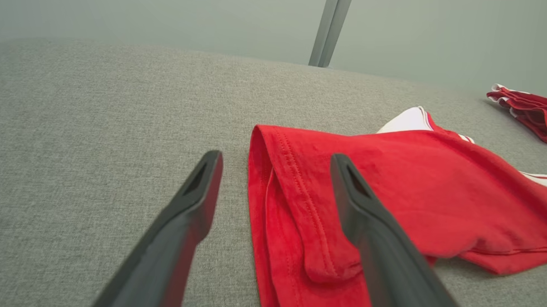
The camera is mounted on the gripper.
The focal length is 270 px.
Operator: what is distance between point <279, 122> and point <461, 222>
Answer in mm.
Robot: 175mm
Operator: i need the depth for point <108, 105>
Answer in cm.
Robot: 25cm
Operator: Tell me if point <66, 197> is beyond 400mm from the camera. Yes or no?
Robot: No
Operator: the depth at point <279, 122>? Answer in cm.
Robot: 28cm
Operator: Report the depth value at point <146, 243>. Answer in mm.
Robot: 65mm
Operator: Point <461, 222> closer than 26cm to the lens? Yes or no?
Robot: Yes
